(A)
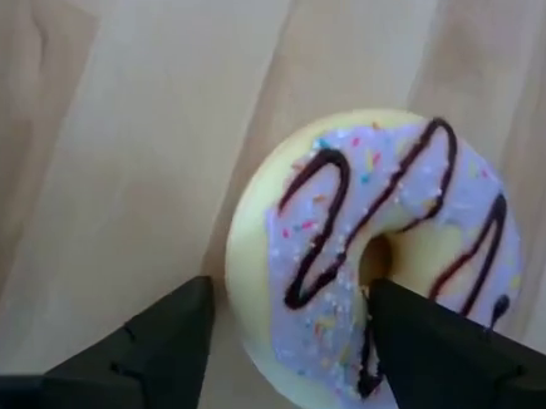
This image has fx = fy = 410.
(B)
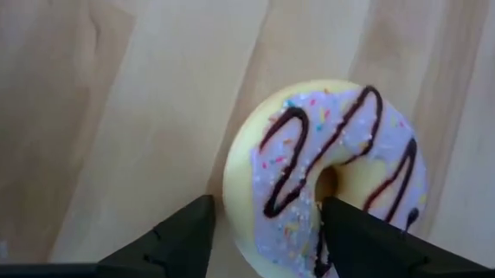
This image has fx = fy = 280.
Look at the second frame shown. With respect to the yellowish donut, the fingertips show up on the left side of the frame.
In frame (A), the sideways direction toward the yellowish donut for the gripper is right.
